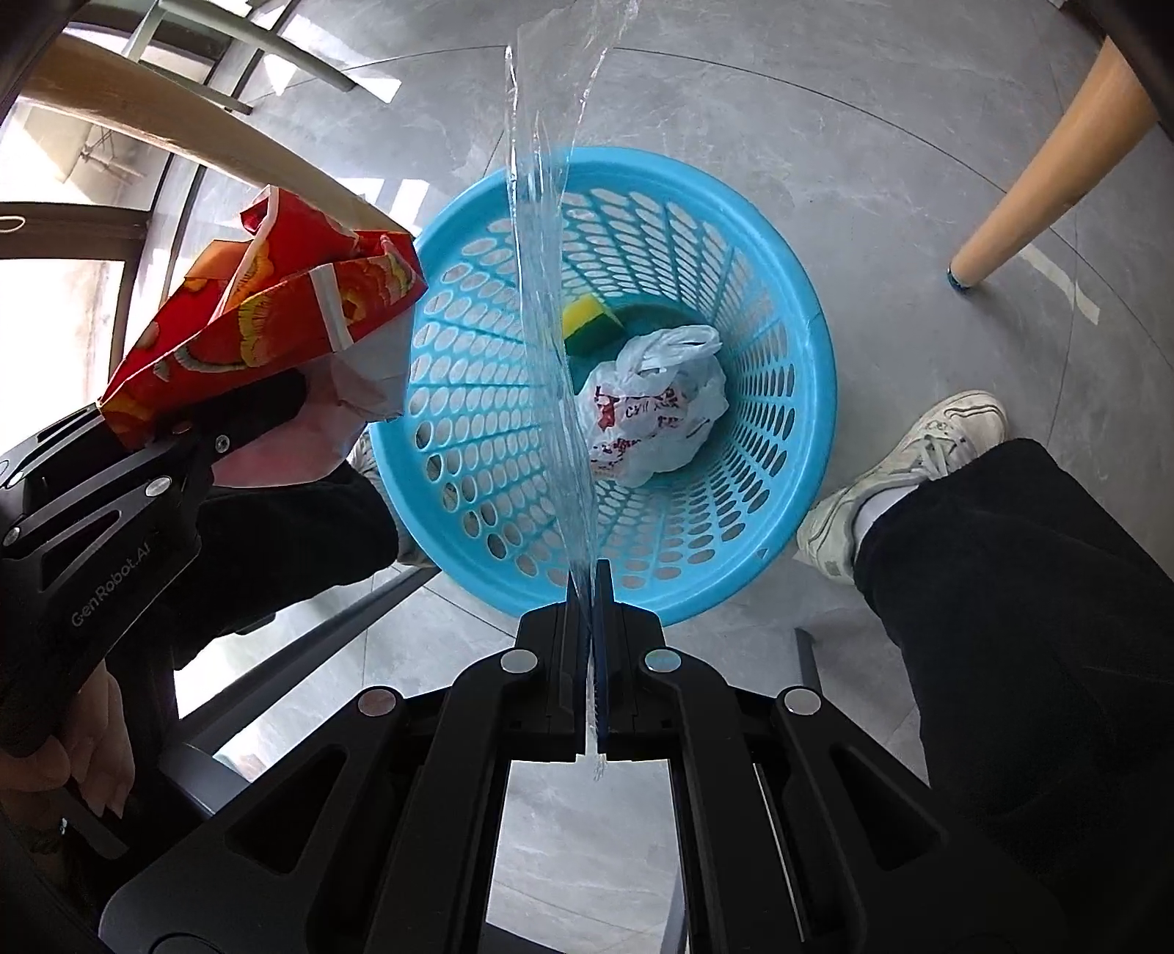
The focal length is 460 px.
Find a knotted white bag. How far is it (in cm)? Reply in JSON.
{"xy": [654, 404], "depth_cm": 36.3}
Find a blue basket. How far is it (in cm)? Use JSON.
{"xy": [793, 456], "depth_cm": 21.1}
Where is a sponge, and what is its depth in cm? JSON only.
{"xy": [588, 323], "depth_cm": 39.3}
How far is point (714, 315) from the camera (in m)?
0.365
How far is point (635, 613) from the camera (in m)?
0.098
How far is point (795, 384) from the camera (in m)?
0.217
